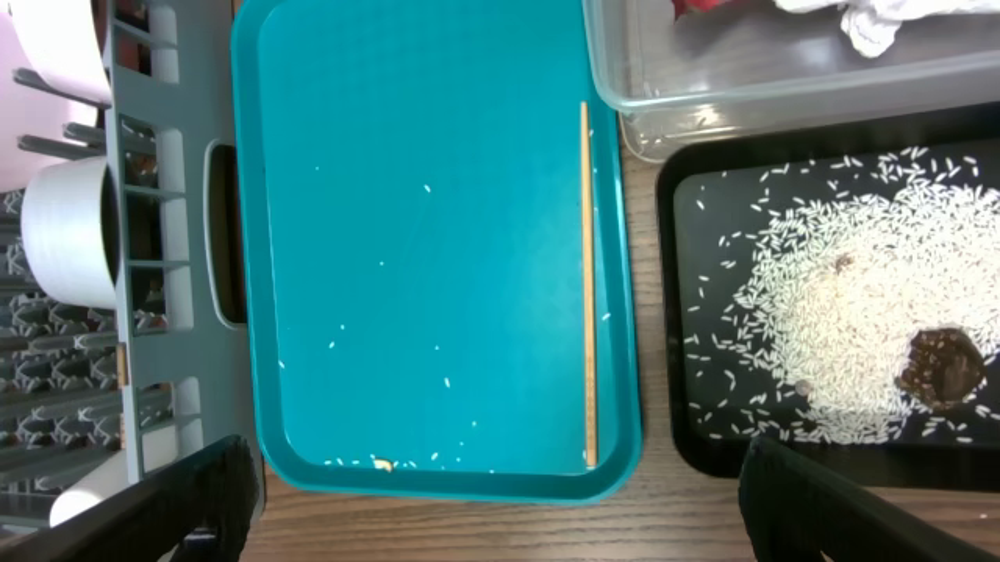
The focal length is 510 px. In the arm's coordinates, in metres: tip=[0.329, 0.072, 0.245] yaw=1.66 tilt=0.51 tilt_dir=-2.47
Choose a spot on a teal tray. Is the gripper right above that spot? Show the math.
Teal tray: pixel (408, 99)
Spot straight below the gripper: (611, 330)
Offset right in the picture ≈ -0.149 m
Offset up in the picture ≈ 0.167 m
Picture right, in the arm's axes = (cos(yaw), sin(yaw)) = (cos(1.66), sin(1.66)) = (-0.089, 0.996)
Picture up, in the arm's axes = (-sin(yaw), cos(yaw)) = (-0.996, -0.089)
Move = offset right * picture right + offset up * picture up = -0.149 * (-0.089, 0.996) + 0.167 * (-0.996, -0.089) = (-0.153, -0.163) m
Target = tip + move = (0.329, 0.072) + (-0.153, -0.163) = (0.176, -0.091) m
Distance to move = sqrt((-0.153)^2 + (-0.163)^2) = 0.224 m
Lined up (within 0.02 m)? 0.224 >= 0.02, so no
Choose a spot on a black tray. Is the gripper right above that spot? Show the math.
Black tray: pixel (942, 465)
Spot straight below the gripper: (611, 330)
Offset right in the picture ≈ 0.176 m
Offset up in the picture ≈ -0.066 m
Picture right, in the arm's axes = (cos(yaw), sin(yaw)) = (cos(1.66), sin(1.66)) = (-0.089, 0.996)
Picture up, in the arm's axes = (-sin(yaw), cos(yaw)) = (-0.996, -0.089)
Move = offset right * picture right + offset up * picture up = 0.176 * (-0.089, 0.996) + (-0.066) * (-0.996, -0.089) = (0.050, 0.181) m
Target = tip + move = (0.329, 0.072) + (0.050, 0.181) = (0.379, 0.253) m
Distance to move = sqrt(0.050^2 + 0.181^2) = 0.188 m
Lined up (within 0.02 m)? 0.188 >= 0.02, so no
